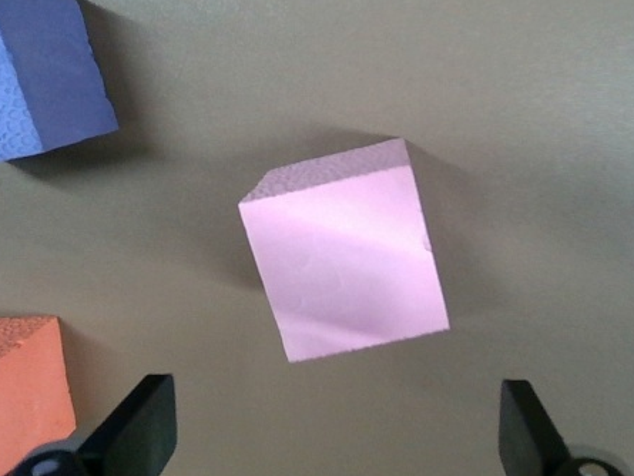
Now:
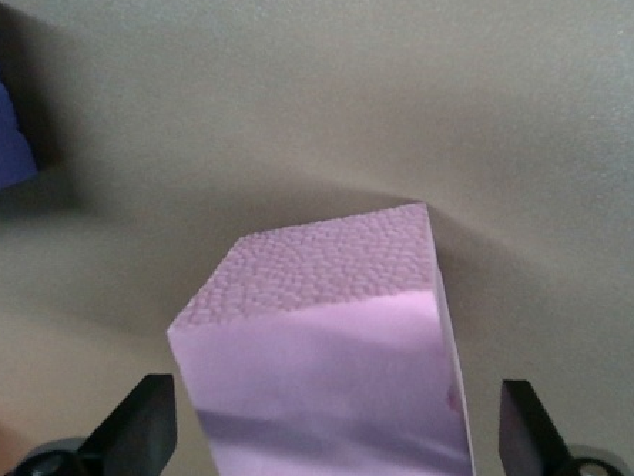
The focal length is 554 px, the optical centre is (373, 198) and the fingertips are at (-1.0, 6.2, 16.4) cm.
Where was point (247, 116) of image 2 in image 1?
[274, 80]
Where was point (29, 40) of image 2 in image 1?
[115, 31]
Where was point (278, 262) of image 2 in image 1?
[304, 173]
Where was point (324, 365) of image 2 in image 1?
[340, 223]
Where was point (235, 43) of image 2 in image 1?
[266, 29]
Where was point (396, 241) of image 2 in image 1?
[384, 153]
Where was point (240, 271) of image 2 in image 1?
[277, 180]
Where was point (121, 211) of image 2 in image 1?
[181, 155]
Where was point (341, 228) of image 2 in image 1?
[344, 155]
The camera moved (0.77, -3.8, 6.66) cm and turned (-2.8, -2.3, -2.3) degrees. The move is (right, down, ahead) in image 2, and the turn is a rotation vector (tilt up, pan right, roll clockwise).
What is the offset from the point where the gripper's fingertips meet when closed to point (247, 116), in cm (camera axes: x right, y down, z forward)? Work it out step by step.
In image 1: (274, 80)
Lens distortion: small
With the camera's turn undone = (274, 80) rotated by (2.8, 2.3, 2.3) degrees = (301, 49)
Disparity in y = 49 − 116 = -67 px
Pixels from centre = 49 − 198 = -149 px
Depth = (focal length × move down − pixels from centre × move ahead) ÷ disparity = (554 × (-3.8) − (-149) × 6.66) ÷ (-67) = (-2105.2 − (-992.34)) ÷ (-67) = -1112.86 ÷ (-67) = 16.6 cm
Right of the camera = (x − centre x) × depth ÷ focal length = (247 − 373) × 16.6 ÷ 554 = -3.8 cm
Down from the camera = (y − centre y) × depth ÷ focal length = (116 − 198) × 16.6 ÷ 554 = -2.5 cm
Offset = (right, down, depth) − fingertips = (-3.8, -2.5, 16.6) − (-1.0, 6.2, 16.4) = (-2.8, -8.7, 0.2) cm
Between the fingers? no
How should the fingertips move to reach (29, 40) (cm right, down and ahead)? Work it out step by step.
In image 1: (115, 31)
Lens distortion: small
With the camera's turn undone = (115, 31) rotated by (2.8, 2.3, 2.3) degrees = (145, -6)
Disparity in x = 145 − 29 = 116 px
Pixels from centre = 145 − 373 = -228 px
Depth = (focal length × move right − pixels from centre × move ahead) ÷ disparity = (554 × 0.77 − (-228) × 6.66) ÷ 116 = (426.58 − (-1518.48)) ÷ 116 = 1945.06 ÷ 116 = 16.8 cm
Right of the camera ≈ -10.6 cm
Down from the camera ≈ -4.8 cm
Offset = (right, down, depth) − fingertips = (-10.6, -4.8, 16.8) − (-1.0, 6.2, 16.4) = (-9.6, -11.0, 0.4) cm
Between the fingers? no
